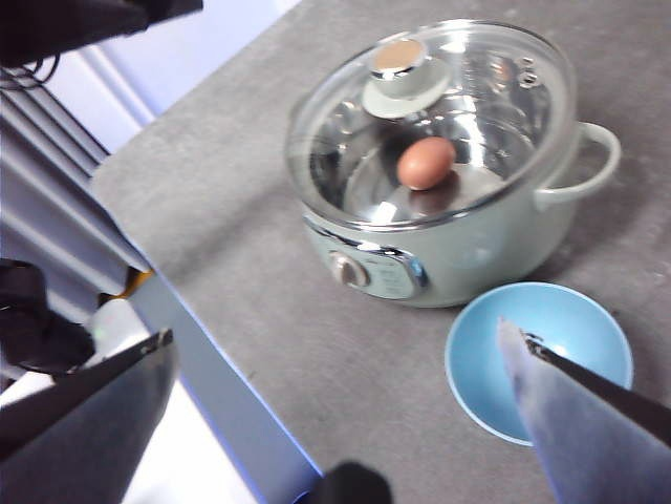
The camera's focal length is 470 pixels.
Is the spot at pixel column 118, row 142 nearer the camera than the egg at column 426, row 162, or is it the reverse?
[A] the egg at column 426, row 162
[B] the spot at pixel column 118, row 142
[A] the egg at column 426, row 162
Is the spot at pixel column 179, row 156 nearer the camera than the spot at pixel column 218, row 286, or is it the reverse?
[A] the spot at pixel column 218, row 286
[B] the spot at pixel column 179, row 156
[A] the spot at pixel column 218, row 286
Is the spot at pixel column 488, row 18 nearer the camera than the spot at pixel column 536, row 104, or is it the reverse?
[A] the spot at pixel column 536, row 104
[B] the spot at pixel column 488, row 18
[A] the spot at pixel column 536, row 104
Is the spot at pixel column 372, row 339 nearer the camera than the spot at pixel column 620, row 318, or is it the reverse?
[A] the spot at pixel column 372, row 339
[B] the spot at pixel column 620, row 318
[B] the spot at pixel column 620, row 318
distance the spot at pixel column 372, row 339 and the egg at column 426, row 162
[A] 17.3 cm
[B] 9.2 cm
[A] 17.3 cm
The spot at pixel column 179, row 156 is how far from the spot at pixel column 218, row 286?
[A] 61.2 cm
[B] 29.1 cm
[B] 29.1 cm
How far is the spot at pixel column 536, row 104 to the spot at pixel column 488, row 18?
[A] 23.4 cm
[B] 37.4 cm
[B] 37.4 cm
